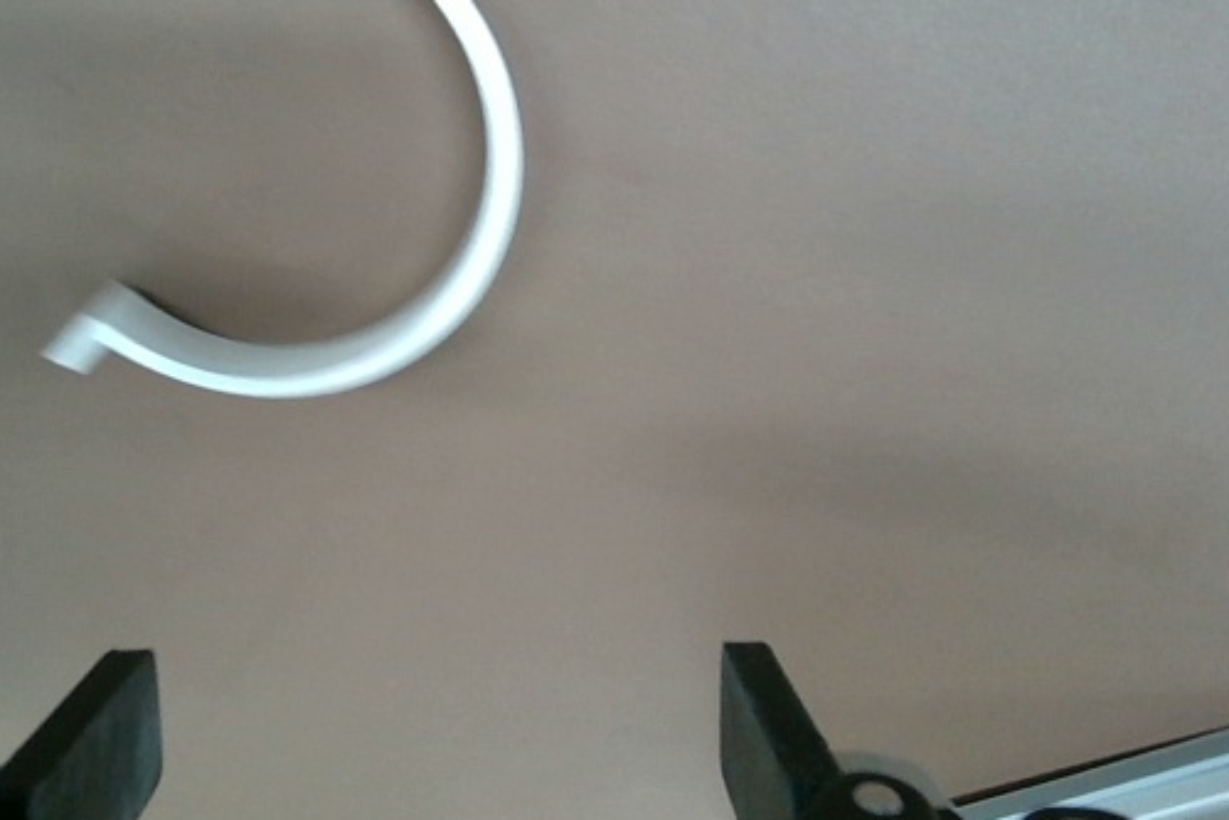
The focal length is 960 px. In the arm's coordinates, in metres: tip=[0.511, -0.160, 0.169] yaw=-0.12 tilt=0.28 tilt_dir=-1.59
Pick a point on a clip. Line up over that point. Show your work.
Clip: at (501, 173)
Going straight down, the gripper lands at: (458, 321)
Error right in the picture ≈ 0.015 m
Error up in the picture ≈ 0.048 m
Picture right, in the arm's axes = (cos(yaw), sin(yaw)) = (cos(-0.12), sin(-0.12)) = (0.993, -0.120)
Picture up, in the arm's axes = (-sin(yaw), cos(yaw)) = (0.120, 0.993)
Move = error right · picture right + error up · picture up = 0.015 · (0.993, -0.120) + 0.048 · (0.120, 0.993) = (0.021, 0.046) m
Target = tip + move = (0.511, -0.160) + (0.021, 0.046) = (0.532, -0.114) m
Length of the move = √(0.021² + 0.046²) = 0.051 m
Lined up before moving (within 0.02 m)? 0.051 ≥ 0.02, so no
